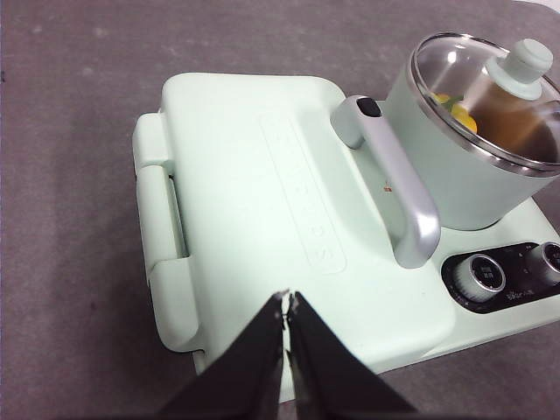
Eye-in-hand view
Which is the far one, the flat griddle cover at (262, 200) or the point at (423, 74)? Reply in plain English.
Comparing the point at (423, 74) and the flat griddle cover at (262, 200), the more distant object is the point at (423, 74).
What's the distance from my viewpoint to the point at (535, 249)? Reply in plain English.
From where the picture was taken, the point at (535, 249) is about 34.5 cm away.
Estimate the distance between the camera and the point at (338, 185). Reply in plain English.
The point at (338, 185) is at a depth of 29.8 cm.
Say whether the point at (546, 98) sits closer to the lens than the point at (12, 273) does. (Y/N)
N
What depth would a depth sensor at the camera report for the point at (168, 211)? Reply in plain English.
Judging by eye, the point at (168, 211) is 26.7 cm from the camera.
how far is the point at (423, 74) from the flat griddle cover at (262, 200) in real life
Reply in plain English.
The flat griddle cover at (262, 200) and the point at (423, 74) sit about 19.9 cm from each other.
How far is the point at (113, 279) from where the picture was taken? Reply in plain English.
The depth of the point at (113, 279) is 30.7 cm.
